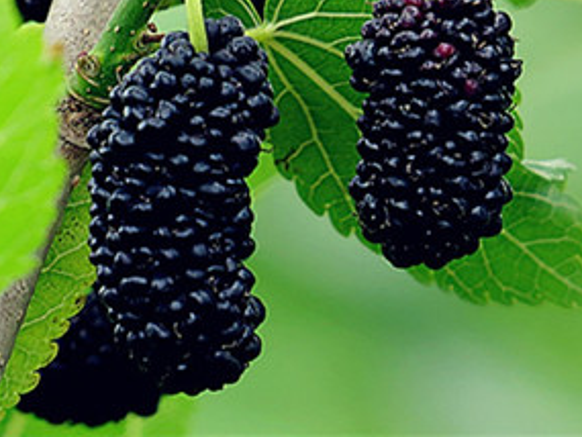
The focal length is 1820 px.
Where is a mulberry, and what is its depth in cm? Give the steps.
Location: (182, 209)
Edge pixels: (170, 393), (207, 21)
Apparent size = √((207 - 170)² + (393 - 21)²) = 374 px
Real size ≈ 3.3 cm
Distance = focal length · real size / apparent size = 1820 · 3.3 / 374 = 16.1 cm
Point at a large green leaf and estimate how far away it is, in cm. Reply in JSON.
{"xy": [335, 135], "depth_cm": 19.4}
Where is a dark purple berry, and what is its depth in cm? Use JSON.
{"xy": [433, 123], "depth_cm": 16.8}
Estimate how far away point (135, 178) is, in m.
0.162
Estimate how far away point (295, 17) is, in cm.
18.4
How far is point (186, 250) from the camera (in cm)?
16.2
